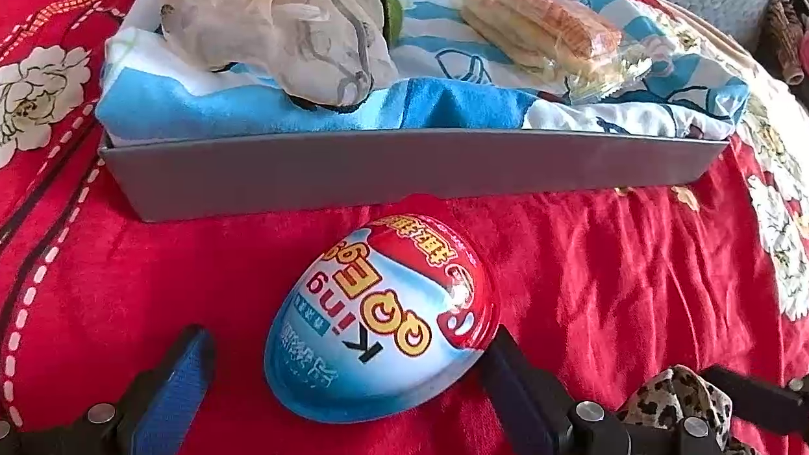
Prompt: Determine the physical width of the Kinder egg at 393,311. (Unit: millimeters) No need to be exact. Number only.
Response: 45

Prompt: Now find how far the Kinder egg at 393,311 is from the red blanket at 7,285. (Unit: millimeters) No need to be exact. Number only.
Response: 132

